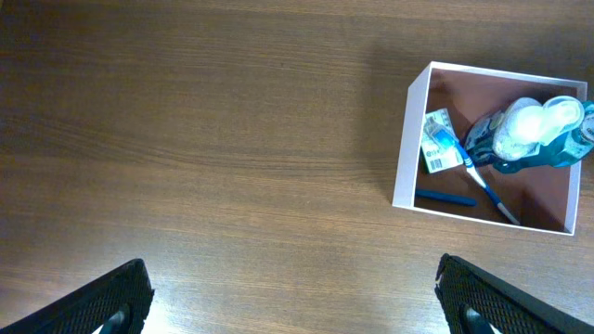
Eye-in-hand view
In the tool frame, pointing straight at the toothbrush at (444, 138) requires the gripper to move down.
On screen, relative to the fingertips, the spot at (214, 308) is lower.
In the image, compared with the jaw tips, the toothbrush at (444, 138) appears higher.
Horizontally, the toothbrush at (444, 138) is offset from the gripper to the right.
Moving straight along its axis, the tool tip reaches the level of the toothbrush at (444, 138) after 32.5 cm.
